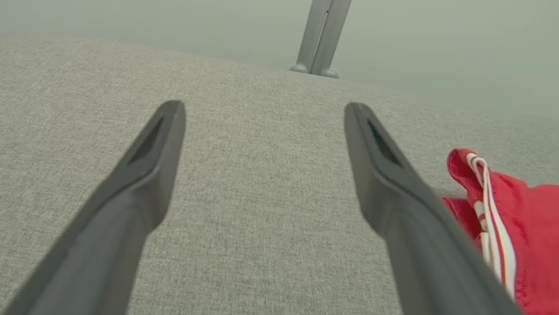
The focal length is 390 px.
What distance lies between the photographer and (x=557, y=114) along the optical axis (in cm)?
92.1

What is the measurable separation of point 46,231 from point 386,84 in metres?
0.740

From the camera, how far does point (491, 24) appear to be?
0.771 m

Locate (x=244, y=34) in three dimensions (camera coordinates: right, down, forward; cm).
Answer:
(-6.7, -24.3, 73.4)

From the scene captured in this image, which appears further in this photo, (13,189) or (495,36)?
(495,36)

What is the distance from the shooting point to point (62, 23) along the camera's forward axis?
2.242 feet

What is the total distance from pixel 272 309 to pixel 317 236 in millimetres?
58

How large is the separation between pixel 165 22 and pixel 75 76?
0.398 metres

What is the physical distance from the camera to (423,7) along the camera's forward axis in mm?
737

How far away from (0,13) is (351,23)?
0.683 metres

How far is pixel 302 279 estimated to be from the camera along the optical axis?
0.780 feet

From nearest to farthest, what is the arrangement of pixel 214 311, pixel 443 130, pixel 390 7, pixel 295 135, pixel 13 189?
1. pixel 214 311
2. pixel 13 189
3. pixel 295 135
4. pixel 443 130
5. pixel 390 7

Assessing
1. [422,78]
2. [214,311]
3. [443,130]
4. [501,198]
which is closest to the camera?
[214,311]

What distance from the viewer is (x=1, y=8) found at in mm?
654

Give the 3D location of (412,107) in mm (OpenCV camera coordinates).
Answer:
(151, -58, 442)

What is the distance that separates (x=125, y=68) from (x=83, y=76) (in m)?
0.044

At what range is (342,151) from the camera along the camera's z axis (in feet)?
1.103

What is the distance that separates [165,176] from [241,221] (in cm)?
17.8

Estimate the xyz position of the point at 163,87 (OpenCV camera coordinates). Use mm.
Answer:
(-111, -67, 361)

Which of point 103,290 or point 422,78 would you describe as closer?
point 103,290

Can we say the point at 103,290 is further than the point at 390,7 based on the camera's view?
No

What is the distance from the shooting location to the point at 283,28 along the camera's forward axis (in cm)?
73.5

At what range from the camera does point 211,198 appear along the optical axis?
26.6cm
